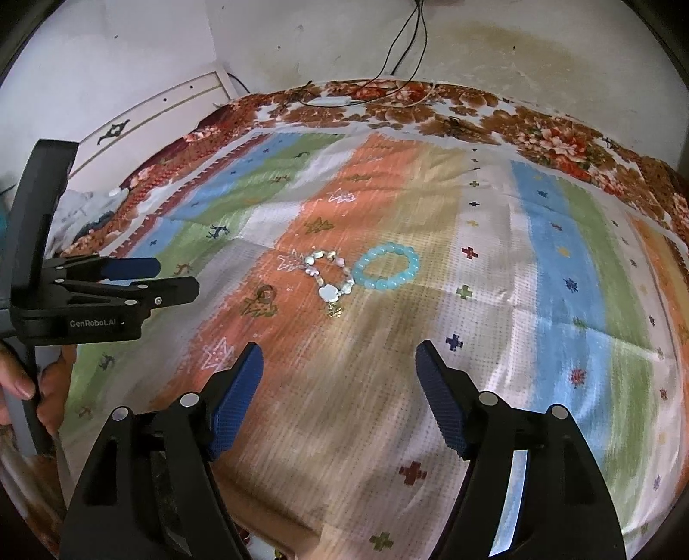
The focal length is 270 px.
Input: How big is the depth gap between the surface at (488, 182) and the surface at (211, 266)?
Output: 2.8 inches
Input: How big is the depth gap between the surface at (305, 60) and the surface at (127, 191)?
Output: 9.3 inches
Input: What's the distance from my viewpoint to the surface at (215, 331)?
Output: 9.4 inches
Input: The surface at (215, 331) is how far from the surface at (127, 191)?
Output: 24.5 inches
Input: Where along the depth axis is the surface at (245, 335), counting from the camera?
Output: 9.3 inches
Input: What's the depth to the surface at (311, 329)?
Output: 9.3 inches
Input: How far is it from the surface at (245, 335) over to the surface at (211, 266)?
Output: 4.7 inches
